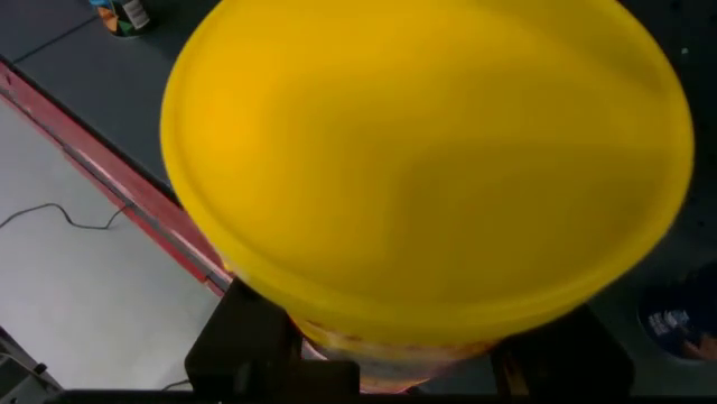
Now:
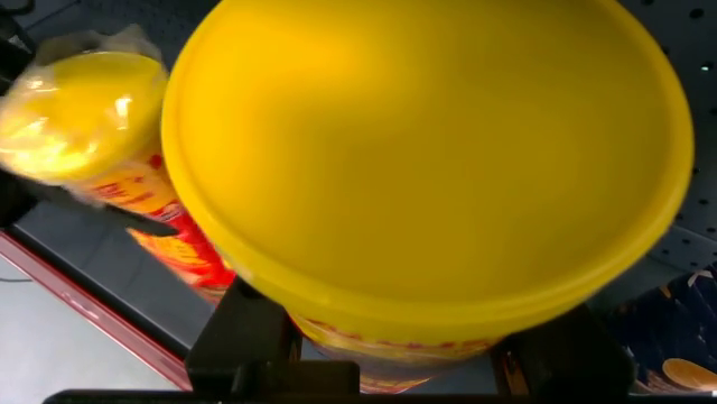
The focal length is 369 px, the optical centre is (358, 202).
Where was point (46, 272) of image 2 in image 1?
[161, 198]
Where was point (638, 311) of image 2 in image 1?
[697, 279]
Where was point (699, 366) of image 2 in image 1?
out of view
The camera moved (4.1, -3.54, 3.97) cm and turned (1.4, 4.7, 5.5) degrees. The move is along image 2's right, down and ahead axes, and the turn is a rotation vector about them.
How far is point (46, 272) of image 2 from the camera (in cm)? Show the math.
Match in image 1: (161, 198)
Lens distortion: small
Without the rotation = (161, 198) rotated by (-1.4, -4.7, -5.5) degrees = (121, 228)
Disparity in x = 121 - 46 = 75 px
Pixels from centre = 121 - 358 = -237 px
Depth = (focal length * move right - pixels from centre * move ahead) / disparity = (369 * 4.1 - (-237) * 3.97) / 75 = (1512.9 - (-940.89)) / 75 = 2453.79 / 75 = 32.7 cm
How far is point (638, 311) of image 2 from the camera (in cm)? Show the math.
Match in image 1: (697, 279)
Lens distortion: small
Without the rotation = (697, 279) rotated by (-1.4, -4.7, -5.5) degrees = (652, 253)
Disparity in y = 253 - 311 = -58 px
Pixels from centre = 253 - 202 = 51 px
Depth = (focal length * move down - pixels from centre * move ahead) / disparity = (369 * (-3.54) - 51 * 3.97) / (-58) = (-1306.26 - 202.47) / (-58) = -1508.73 / (-58) = 26.0 cm
